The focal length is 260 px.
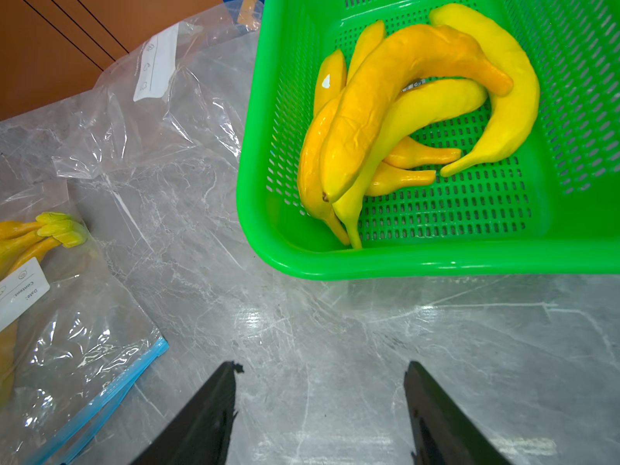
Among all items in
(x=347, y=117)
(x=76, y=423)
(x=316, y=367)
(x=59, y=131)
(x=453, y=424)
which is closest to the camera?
(x=453, y=424)

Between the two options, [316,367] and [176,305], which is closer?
[316,367]

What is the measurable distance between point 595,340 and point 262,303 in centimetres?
26.0

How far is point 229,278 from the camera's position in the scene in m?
0.282

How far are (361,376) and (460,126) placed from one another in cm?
23.3

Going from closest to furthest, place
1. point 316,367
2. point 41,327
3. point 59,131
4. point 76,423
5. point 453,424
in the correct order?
point 453,424
point 316,367
point 76,423
point 41,327
point 59,131

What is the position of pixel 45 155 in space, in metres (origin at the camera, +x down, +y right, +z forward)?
(-0.129, -0.469, 0.480)

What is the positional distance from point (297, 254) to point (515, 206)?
19.0cm

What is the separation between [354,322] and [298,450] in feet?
0.337

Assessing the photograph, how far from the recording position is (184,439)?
64 millimetres

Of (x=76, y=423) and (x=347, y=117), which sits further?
(x=76, y=423)

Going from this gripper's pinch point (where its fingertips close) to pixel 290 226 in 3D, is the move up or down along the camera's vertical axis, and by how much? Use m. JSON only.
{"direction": "up", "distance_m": 0.054}

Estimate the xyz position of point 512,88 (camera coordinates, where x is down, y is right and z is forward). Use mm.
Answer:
(-110, 166, 204)

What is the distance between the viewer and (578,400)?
0.168m

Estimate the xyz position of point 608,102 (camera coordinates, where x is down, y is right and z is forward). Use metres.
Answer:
(-0.078, 0.193, 0.158)

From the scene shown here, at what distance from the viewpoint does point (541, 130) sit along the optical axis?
209mm

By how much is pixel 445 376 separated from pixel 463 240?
0.334 ft

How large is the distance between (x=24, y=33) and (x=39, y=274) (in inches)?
16.18

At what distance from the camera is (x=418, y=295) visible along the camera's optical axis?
0.219 meters

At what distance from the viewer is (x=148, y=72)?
0.309 metres

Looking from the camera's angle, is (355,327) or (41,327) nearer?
(355,327)

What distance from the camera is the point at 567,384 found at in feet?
0.566

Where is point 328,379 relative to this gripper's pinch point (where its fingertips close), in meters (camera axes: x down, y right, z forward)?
(0.066, 0.011, 0.125)

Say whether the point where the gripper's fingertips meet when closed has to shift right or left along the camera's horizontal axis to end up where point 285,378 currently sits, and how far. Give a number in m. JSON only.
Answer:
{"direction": "left", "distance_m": 0.026}

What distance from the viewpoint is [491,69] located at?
203 mm

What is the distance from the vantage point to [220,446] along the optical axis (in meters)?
0.084

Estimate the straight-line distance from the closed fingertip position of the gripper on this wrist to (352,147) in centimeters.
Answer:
11.5
